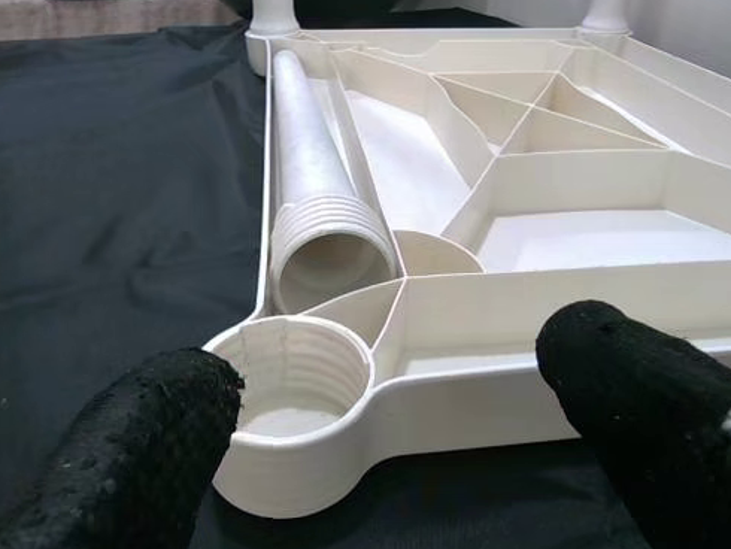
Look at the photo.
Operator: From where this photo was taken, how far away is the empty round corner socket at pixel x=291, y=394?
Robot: 7.2 inches
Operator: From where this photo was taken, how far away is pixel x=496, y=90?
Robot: 18.1 inches
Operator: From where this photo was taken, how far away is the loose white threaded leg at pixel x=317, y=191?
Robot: 9.6 inches
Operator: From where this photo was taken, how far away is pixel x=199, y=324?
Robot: 9.8 inches
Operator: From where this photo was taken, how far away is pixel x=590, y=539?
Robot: 6.4 inches
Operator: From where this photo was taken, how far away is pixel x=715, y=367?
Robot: 2.8 inches
